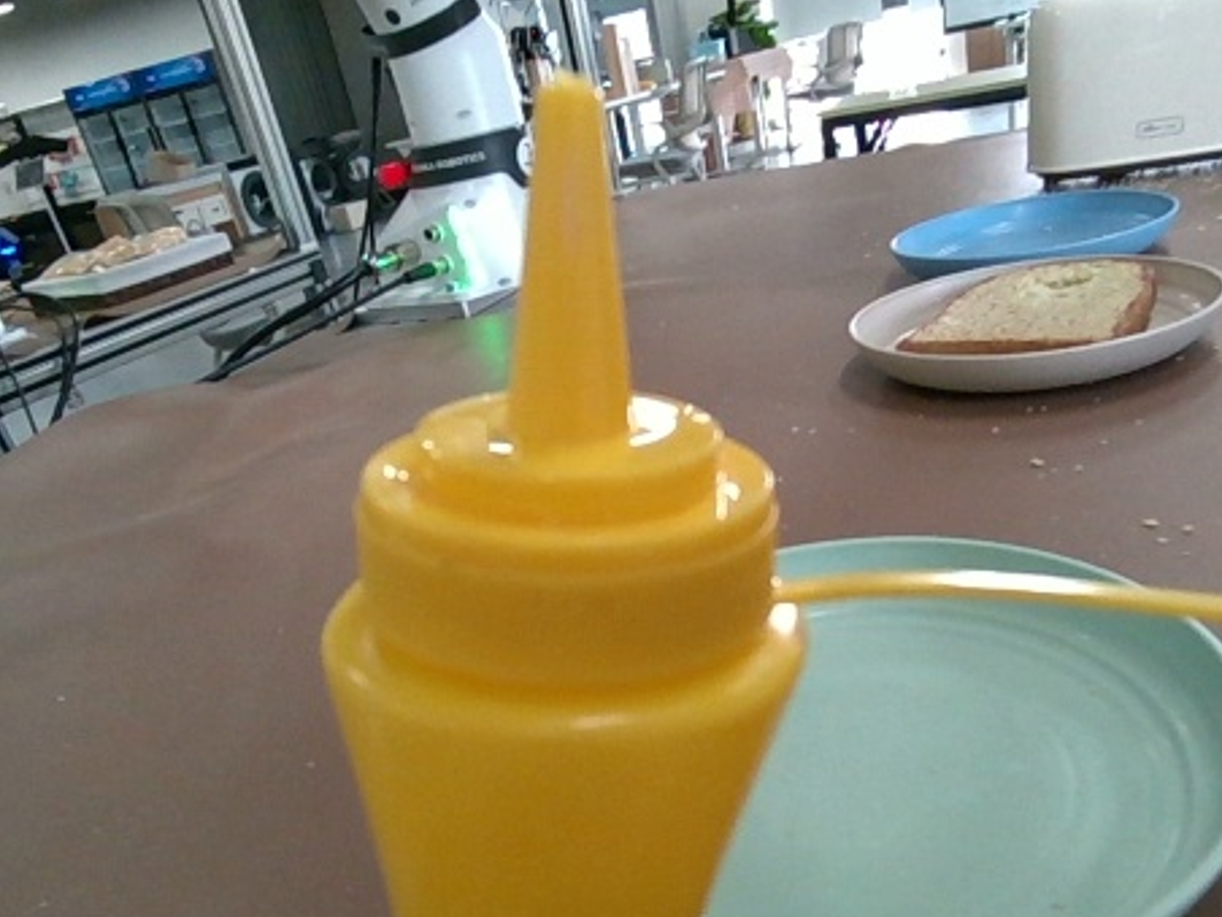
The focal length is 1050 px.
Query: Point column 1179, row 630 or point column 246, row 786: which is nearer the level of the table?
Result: It's point column 246, row 786.
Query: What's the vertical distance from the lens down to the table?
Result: It's 185mm up.
